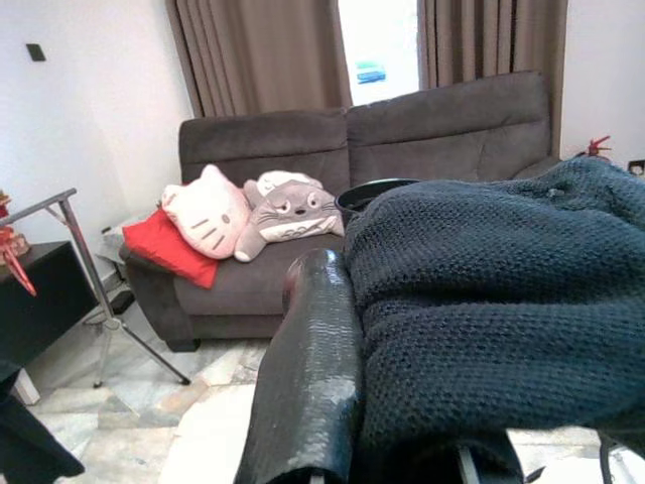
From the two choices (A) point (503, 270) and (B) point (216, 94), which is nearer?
(A) point (503, 270)

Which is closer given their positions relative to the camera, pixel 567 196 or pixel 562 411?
pixel 562 411

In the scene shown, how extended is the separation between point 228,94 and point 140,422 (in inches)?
54.36

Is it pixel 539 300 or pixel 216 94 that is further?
pixel 216 94

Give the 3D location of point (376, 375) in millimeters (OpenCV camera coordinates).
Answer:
(8, 21, 61)

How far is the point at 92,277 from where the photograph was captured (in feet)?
4.506

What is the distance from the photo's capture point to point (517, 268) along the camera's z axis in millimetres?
61

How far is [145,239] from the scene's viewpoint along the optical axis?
4.581 ft

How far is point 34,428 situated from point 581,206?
112.9 cm

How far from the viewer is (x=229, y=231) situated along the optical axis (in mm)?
1413

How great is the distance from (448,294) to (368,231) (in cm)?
1.9

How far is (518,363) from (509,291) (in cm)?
1.1

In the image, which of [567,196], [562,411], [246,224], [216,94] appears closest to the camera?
[562,411]

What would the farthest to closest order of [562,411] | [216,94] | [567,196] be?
[216,94], [567,196], [562,411]

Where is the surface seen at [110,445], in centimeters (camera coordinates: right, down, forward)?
(-66.5, 63.1, 124.2)

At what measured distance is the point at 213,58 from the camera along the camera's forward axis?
180.2cm

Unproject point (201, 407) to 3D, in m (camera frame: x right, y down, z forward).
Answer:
(-0.415, 0.556, 1.341)

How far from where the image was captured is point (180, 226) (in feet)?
4.505

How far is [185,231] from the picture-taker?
1.372m

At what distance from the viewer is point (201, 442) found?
121.5 centimetres

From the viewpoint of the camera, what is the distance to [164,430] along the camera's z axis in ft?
4.167

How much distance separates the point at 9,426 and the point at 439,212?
111.1 cm

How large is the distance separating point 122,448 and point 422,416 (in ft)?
4.780
